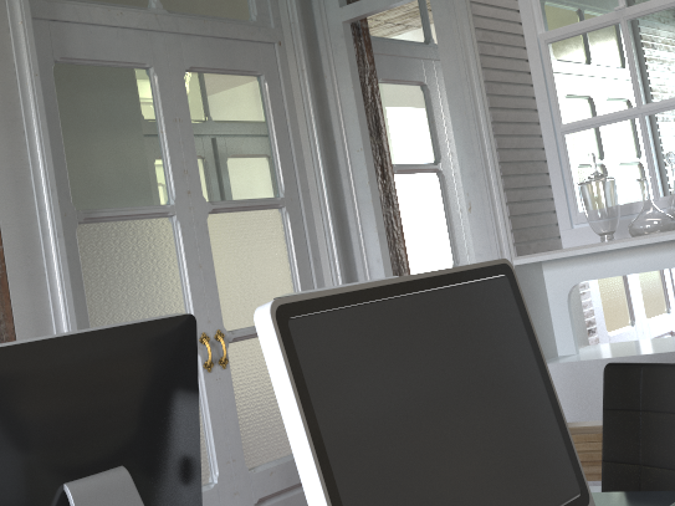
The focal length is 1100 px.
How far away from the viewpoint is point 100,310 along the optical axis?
10.2 feet

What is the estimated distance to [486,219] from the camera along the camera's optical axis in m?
3.57

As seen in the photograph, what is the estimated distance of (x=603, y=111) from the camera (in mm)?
3683

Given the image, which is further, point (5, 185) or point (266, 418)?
point (266, 418)

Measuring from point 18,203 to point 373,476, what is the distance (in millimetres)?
2001

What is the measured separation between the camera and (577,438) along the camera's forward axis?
11.4 ft

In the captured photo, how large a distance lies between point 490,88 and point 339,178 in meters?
0.67

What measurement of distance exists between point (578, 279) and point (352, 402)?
8.57 ft

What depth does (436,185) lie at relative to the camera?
454 centimetres

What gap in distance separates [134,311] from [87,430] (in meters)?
1.63

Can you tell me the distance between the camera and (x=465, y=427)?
1.25 m

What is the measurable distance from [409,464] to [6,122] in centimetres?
204

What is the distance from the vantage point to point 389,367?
46.7 inches

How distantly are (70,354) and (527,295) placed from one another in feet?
7.33

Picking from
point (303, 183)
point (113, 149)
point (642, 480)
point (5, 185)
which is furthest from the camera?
point (303, 183)

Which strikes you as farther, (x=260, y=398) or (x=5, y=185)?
(x=260, y=398)

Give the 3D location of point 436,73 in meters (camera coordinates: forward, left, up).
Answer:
(4.64, -0.42, 0.76)

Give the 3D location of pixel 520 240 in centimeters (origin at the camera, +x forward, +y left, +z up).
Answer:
(357, -60, 4)

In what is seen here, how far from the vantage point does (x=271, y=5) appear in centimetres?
384

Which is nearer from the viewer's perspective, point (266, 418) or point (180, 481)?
point (180, 481)

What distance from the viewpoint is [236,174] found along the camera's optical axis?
3.62 meters

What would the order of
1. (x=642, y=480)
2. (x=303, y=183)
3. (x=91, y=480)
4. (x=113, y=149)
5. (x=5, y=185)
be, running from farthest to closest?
1. (x=303, y=183)
2. (x=113, y=149)
3. (x=5, y=185)
4. (x=642, y=480)
5. (x=91, y=480)

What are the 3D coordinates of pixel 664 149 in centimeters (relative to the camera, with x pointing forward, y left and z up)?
(356, -107, 34)
